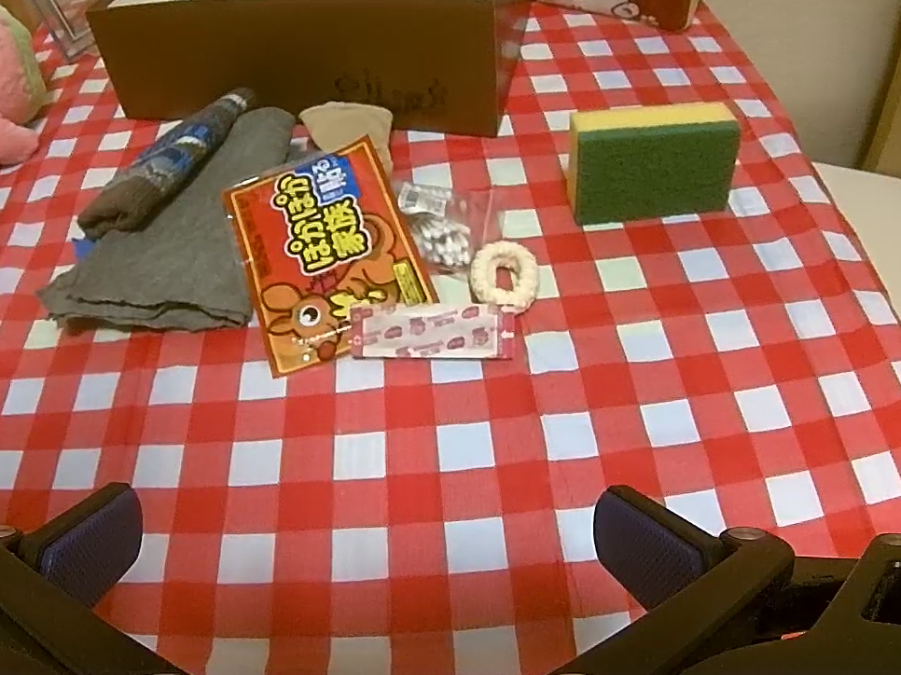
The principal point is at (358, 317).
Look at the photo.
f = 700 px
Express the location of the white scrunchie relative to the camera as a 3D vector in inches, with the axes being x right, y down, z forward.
3.1, -1.6, 16.4
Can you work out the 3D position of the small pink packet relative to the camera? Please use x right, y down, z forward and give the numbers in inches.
1.6, 0.1, 15.1
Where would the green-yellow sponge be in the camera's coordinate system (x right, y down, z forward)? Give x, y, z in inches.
7.5, -4.1, 16.0
